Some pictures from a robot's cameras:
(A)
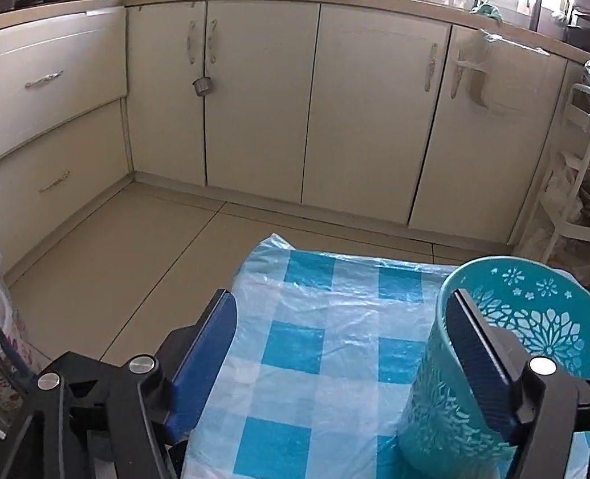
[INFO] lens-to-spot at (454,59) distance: 781 mm.
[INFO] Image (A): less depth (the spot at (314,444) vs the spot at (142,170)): The spot at (314,444).
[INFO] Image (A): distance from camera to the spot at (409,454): 235 mm.
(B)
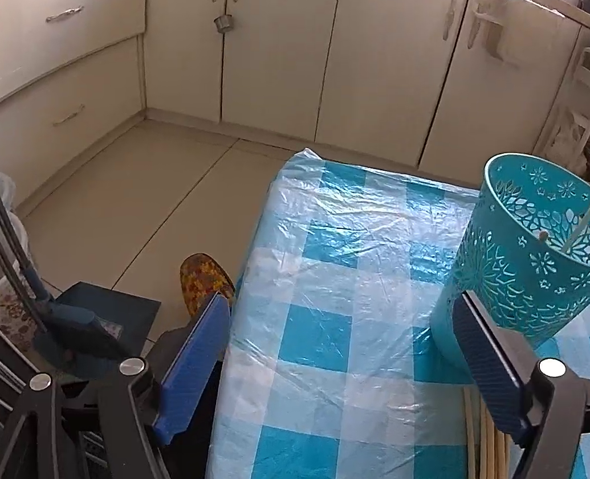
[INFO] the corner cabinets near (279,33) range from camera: 964 mm.
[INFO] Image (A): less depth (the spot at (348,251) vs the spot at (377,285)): The spot at (377,285).
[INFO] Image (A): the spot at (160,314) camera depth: 888 mm.
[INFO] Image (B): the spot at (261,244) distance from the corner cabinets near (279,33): 891 mm.
